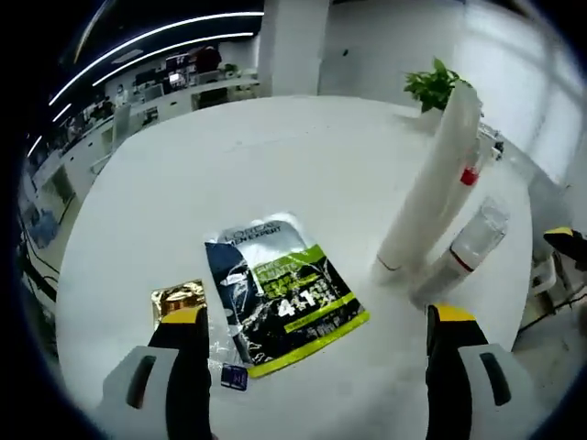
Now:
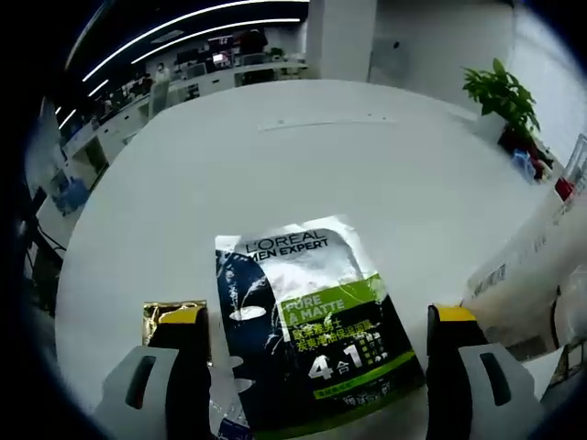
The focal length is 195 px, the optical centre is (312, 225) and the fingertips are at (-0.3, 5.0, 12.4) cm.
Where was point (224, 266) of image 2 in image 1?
[212, 252]
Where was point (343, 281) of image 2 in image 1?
[294, 251]
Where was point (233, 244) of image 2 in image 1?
[216, 237]
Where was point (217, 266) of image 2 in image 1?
[207, 252]
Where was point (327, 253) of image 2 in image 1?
[281, 235]
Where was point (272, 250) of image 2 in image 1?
[243, 237]
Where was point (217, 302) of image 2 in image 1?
[210, 275]
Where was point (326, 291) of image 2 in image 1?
[283, 258]
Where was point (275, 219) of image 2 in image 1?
[243, 217]
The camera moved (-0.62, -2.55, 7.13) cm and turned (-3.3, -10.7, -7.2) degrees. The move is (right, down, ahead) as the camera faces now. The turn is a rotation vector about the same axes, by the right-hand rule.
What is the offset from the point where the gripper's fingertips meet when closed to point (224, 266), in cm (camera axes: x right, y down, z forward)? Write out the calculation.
Match in image 1: (212, 252)
Lens distortion: small
Corrected for the turn = (212, 252) rotated by (3.3, 10.7, 7.2) degrees = (253, 230)
Disparity in y = 230 − 266 = -36 px
Pixels from centre = 230 − 225 = 5 px
Depth = (focal length × move down − pixels from centre × move ahead) ÷ disparity = (195 × (-2.55) − 5 × 7.13) ÷ (-36) = (-497.25 − 35.65) ÷ (-36) = -532.9 ÷ (-36) = 14.8 cm
Right of the camera ≈ -7.4 cm
Down from the camera ≈ 3.4 cm
From the fingertips = (right, down, depth) − fingertips = (-7.4, 3.4, 14.8) − (-0.3, 5.0, 12.4) = (-7.1, -1.6, 2.4) cm
Would closing now pinch that exact spot? no
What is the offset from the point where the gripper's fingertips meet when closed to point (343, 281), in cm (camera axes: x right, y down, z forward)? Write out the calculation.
Match in image 1: (294, 251)
Lens distortion: small
Corrected for the turn = (294, 251) rotated by (3.3, 10.7, 7.2) degrees = (328, 239)
Disparity in y = 239 − 281 = -42 px
Pixels from centre = 239 − 225 = 14 px
Depth = (focal length × move down − pixels from centre × move ahead) ÷ disparity = (195 × (-2.55) − 14 × 7.13) ÷ (-42) = (-497.25 − 99.82) ÷ (-42) = -597.07 ÷ (-42) = 14.2 cm
Right of the camera = (x − centre x) × depth ÷ focal length = (343 − 312) × 14.2 ÷ 195 = 2.3 cm
Down from the camera = (y − centre y) × depth ÷ focal length = (281 − 225) × 14.2 ÷ 195 = 4.1 cm
From the fingertips = (right, down, depth) − fingertips = (2.3, 4.1, 14.2) − (-0.3, 5.0, 12.4) = (2.6, -0.9, 1.8) cm
Would closing now pinch that exact spot? no
